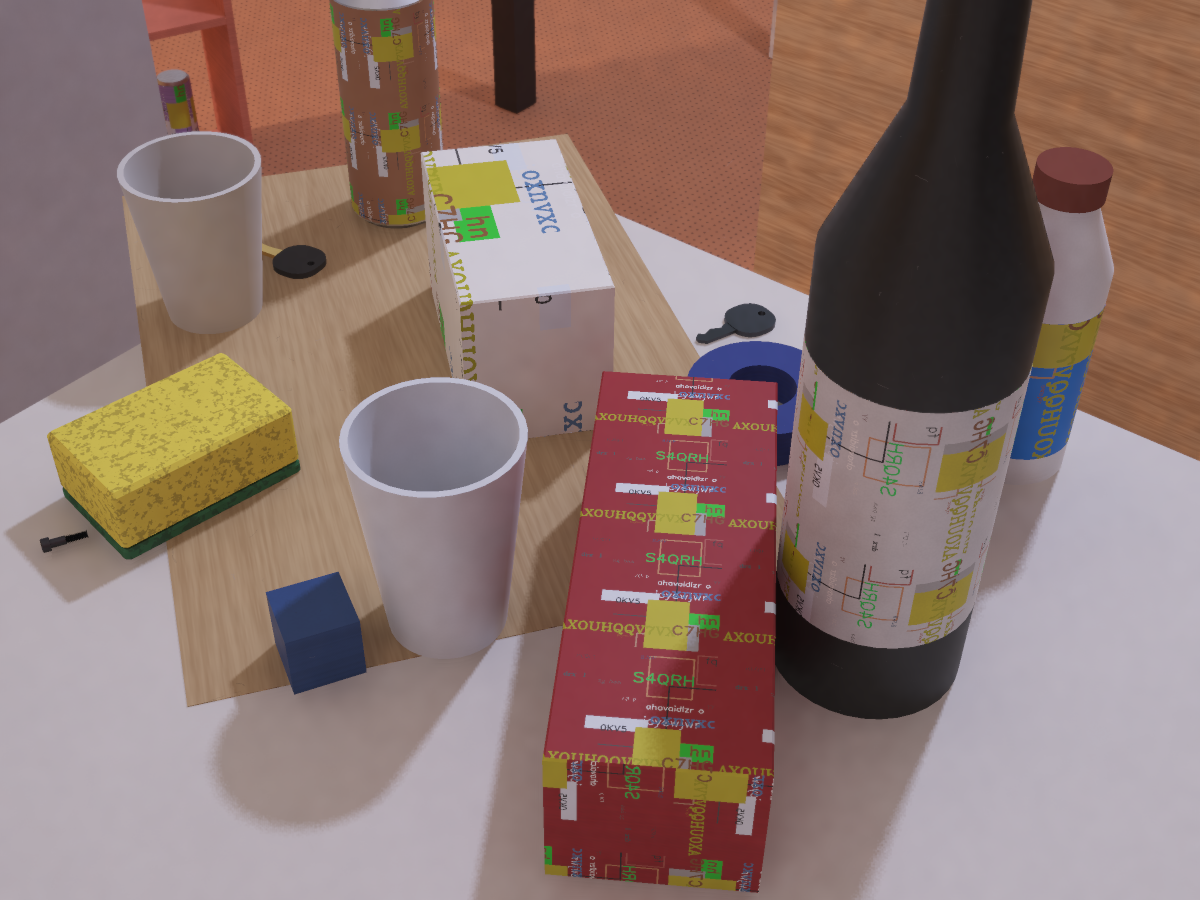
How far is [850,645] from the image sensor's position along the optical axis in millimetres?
556

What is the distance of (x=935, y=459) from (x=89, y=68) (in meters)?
0.78

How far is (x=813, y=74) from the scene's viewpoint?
1157 mm

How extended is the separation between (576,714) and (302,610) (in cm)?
13.6

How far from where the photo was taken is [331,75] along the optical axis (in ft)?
8.85

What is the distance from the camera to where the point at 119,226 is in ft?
3.72

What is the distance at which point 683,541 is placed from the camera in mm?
560

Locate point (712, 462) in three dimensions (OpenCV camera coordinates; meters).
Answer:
(0.044, 0.005, 0.594)

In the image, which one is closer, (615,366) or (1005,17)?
(1005,17)

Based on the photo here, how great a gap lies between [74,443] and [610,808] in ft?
0.96

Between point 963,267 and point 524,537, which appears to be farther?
point 524,537

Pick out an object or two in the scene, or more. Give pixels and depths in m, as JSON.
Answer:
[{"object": "key", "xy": [296, 260], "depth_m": 0.810}]

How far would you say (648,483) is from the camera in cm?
58.4

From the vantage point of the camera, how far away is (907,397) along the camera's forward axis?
1.572 ft

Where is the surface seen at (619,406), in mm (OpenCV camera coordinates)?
(8, -18, 620)

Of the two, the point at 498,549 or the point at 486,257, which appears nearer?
the point at 498,549

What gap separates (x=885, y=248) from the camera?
1.507 feet

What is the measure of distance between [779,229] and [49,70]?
0.58 metres
